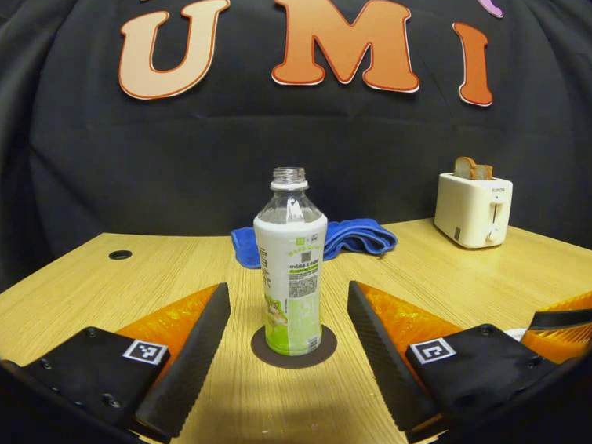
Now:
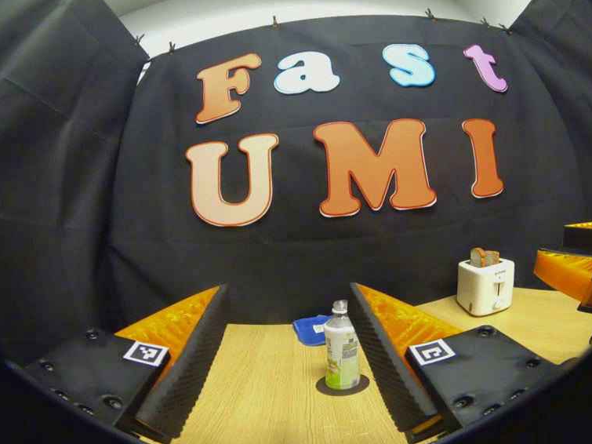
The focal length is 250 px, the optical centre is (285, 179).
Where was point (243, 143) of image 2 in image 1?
[187, 9]
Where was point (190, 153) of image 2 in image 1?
[125, 27]
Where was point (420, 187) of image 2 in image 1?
[401, 69]
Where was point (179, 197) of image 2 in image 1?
[106, 76]
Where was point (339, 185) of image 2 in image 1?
[300, 49]
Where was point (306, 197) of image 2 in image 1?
[255, 62]
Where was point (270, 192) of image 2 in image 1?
[211, 55]
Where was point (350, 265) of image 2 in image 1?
[306, 151]
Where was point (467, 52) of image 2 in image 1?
out of view
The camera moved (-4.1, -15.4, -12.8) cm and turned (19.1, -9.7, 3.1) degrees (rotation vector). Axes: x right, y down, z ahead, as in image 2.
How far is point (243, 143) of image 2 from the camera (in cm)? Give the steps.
Same point in image 1: (187, 9)
Lens distortion: too large to triangulate
Depth ≈ 71.6 cm
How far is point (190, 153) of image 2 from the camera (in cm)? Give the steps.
Same point in image 1: (125, 27)
Lens distortion: too large to triangulate
Depth ≈ 74.2 cm
